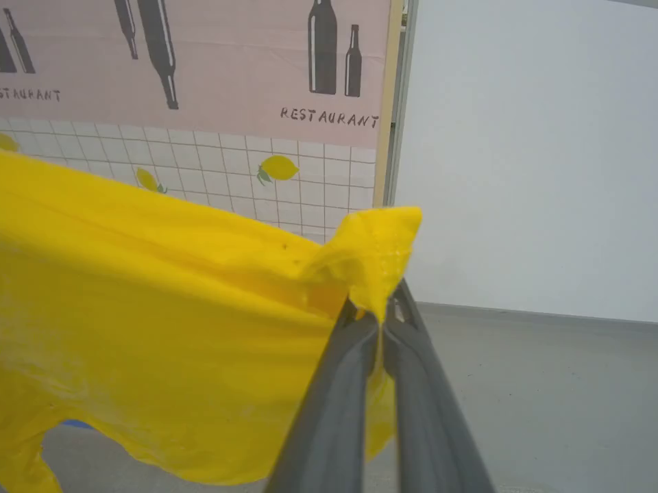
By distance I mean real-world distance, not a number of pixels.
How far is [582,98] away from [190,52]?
0.789 meters

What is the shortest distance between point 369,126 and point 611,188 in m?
0.652

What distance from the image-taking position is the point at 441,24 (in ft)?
2.106

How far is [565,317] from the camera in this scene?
1070 millimetres

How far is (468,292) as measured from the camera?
3.343 ft

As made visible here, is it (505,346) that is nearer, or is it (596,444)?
(596,444)

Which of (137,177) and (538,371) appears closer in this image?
(137,177)

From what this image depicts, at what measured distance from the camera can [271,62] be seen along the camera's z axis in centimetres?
58.8

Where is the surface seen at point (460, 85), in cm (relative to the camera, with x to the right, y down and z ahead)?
(28.3, -34.9, 69.6)

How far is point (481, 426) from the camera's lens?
2.606ft

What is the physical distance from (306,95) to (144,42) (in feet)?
0.940

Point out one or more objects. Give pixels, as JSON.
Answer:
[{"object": "yellow garment", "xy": [136, 302]}]

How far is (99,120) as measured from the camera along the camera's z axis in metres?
0.689

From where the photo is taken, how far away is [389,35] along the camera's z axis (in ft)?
1.764

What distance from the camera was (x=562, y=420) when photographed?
0.790m

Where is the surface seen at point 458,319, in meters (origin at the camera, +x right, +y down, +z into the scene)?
(0.439, 0.247, 1.100)

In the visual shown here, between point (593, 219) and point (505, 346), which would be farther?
point (505, 346)

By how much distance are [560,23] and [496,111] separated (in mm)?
197
